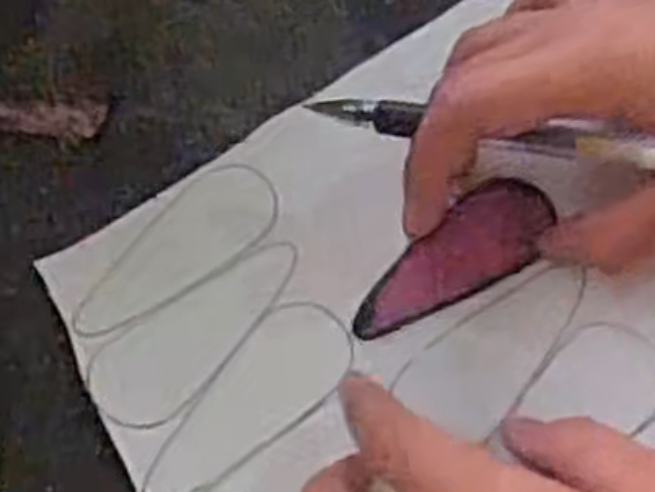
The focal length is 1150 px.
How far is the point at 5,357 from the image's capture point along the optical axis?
365 millimetres

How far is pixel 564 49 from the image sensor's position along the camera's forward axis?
30.5 cm

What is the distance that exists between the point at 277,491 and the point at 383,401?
46 mm

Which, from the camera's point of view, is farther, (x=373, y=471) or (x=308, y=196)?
(x=308, y=196)

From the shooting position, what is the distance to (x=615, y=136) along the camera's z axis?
302 mm

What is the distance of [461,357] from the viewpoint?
336 mm

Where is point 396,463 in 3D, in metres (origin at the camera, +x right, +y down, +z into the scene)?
(0.018, 0.054, 0.293)

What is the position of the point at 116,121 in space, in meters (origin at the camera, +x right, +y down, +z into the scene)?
(-0.070, -0.042, 0.397)

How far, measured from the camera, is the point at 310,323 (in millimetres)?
353

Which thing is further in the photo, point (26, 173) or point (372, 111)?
point (26, 173)

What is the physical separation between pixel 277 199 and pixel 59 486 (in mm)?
105

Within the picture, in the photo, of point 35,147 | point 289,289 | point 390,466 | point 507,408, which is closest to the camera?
point 390,466

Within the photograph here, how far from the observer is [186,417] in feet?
1.14

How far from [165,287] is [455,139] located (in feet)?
0.37

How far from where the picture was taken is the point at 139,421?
35.0 cm

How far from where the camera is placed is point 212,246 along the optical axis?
0.37 m

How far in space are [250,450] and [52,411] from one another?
60 millimetres

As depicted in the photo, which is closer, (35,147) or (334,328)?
(334,328)

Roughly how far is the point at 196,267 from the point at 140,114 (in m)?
0.06

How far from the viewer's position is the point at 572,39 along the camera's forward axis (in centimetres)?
30.6

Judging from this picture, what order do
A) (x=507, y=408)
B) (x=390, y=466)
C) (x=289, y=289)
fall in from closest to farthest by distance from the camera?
1. (x=390, y=466)
2. (x=507, y=408)
3. (x=289, y=289)

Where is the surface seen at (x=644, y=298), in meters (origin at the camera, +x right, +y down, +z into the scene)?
(0.094, 0.016, 0.333)

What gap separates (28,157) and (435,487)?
0.19 metres
